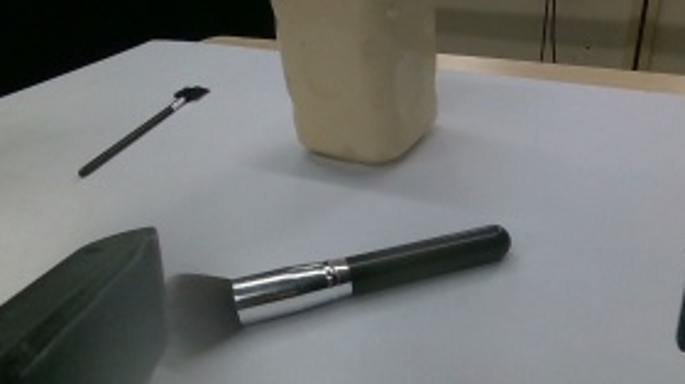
> which is longer irl, the metal ferrule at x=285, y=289 or the cream square cup
cream square cup
> The spot occupied by the cream square cup at x=353, y=8 is where the metal ferrule at x=285, y=289 needs to end up; what move in the camera's left/right, up/down and forward/back directions gets it there? I need it in cm.
right: 2.8, then up: 14.2, then forward: 5.3
